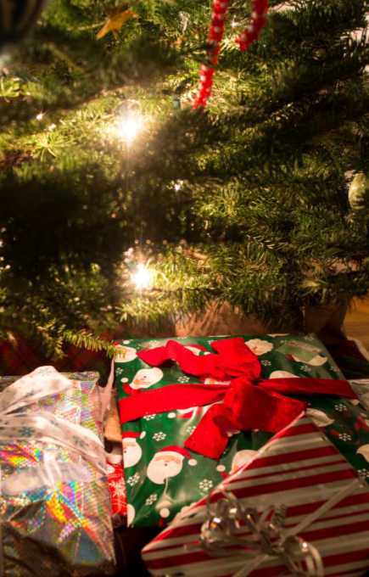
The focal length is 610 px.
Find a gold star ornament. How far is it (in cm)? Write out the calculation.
Position in the image: (115, 19)
Edge pixels: (97, 39), (127, 6)
Size in pixels = √((127 − 97)² + (39 − 6)²) = 45 px
Actual size ≈ 6.5 cm
Depth = focal length × actual size / size in pixels = 610 × 6.5 / 45 = 88.1 cm
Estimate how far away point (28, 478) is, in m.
1.181
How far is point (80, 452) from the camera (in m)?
1.257
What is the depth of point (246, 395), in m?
1.318
